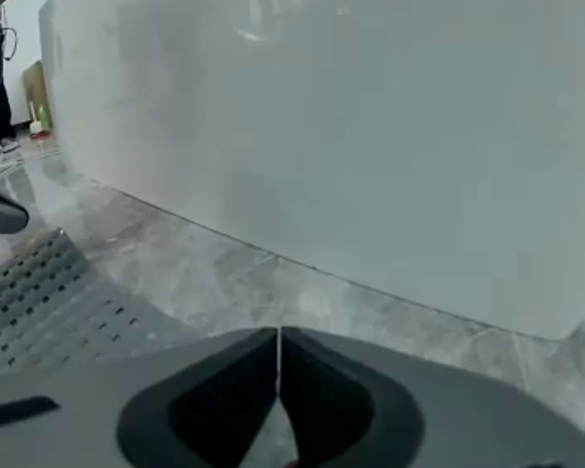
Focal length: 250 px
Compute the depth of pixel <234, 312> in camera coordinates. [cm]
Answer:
Looks like 28.2 cm.
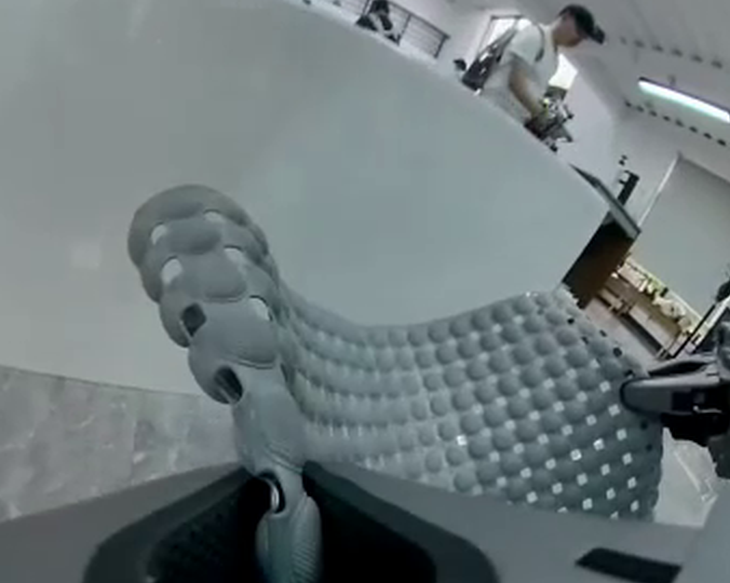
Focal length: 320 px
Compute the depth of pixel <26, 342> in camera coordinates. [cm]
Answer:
Looks like 30.0 cm.
